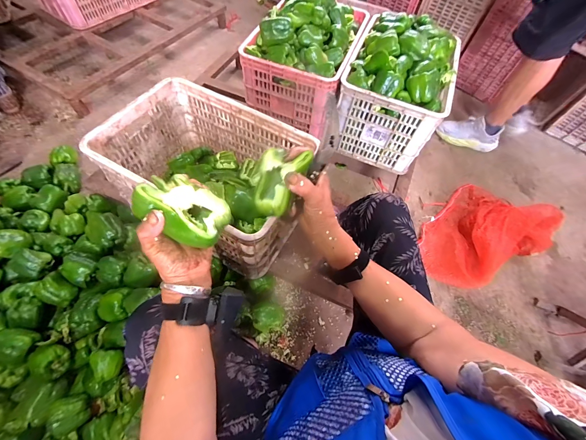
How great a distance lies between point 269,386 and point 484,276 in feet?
2.582

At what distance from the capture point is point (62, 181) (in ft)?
3.303

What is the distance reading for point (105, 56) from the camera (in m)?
1.441

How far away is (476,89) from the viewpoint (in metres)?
1.241

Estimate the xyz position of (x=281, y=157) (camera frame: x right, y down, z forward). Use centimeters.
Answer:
(-1.7, -9.1, 40.1)

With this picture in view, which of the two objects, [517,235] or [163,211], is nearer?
[163,211]

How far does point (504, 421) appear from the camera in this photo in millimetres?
216

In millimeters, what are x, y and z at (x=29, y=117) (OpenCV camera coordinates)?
(-1199, -465, 1246)

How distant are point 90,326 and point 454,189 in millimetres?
1328

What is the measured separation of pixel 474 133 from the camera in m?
1.119

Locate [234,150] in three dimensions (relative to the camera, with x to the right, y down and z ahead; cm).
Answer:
(-19.5, -23.3, 91.5)

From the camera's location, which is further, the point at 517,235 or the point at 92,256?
the point at 517,235

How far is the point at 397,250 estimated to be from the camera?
516 mm

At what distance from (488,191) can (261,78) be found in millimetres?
969

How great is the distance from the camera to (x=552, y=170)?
1.065m

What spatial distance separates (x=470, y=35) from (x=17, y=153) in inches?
76.65

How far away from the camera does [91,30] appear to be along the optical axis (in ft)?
4.460

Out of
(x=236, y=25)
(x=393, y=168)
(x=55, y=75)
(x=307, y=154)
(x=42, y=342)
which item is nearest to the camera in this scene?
(x=307, y=154)

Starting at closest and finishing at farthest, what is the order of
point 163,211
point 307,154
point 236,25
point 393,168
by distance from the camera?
point 163,211, point 307,154, point 393,168, point 236,25

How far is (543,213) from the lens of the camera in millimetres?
881

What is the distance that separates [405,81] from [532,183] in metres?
0.683

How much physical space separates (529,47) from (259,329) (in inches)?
45.19

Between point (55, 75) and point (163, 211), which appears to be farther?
point (55, 75)
